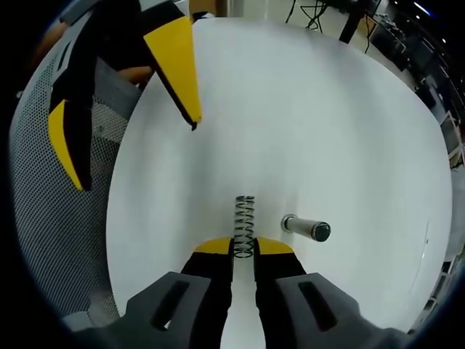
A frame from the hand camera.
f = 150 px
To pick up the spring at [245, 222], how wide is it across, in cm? Just about 1.5 cm.
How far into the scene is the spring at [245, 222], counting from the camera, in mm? The spring at [245, 222] sits about 122 mm away.
